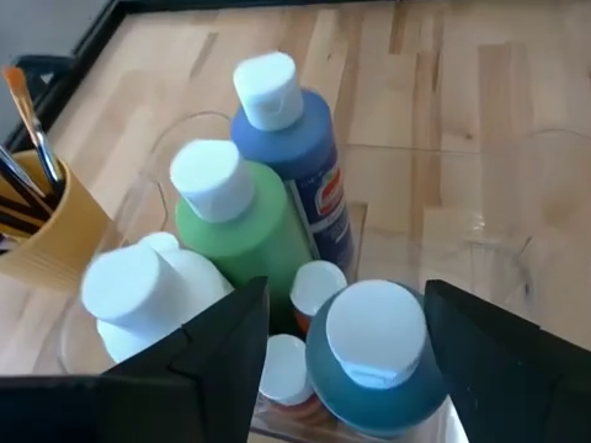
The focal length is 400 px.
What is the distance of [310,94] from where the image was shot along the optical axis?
0.191 metres

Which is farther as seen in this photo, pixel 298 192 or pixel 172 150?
pixel 172 150

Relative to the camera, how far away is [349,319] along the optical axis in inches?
4.26

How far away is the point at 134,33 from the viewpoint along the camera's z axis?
0.518 metres

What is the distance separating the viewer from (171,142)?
0.402 meters

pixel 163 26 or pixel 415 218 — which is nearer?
pixel 415 218

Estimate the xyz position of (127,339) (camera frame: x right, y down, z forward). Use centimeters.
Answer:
(-5.9, 4.2, 14.3)

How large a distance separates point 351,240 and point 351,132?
0.127 m

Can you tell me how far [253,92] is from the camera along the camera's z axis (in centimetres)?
16.4

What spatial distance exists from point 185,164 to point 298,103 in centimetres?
5.7

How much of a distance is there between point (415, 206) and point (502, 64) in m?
0.182

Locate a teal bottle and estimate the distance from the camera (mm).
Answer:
[376, 339], 104 mm

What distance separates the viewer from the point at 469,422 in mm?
81

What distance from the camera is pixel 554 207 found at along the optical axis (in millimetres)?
288

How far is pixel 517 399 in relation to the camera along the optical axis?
0.065 metres

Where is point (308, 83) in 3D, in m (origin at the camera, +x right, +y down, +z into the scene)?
(0.014, -0.142, 0.409)

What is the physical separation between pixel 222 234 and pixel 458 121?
0.271 metres

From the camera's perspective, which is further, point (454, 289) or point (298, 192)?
point (298, 192)
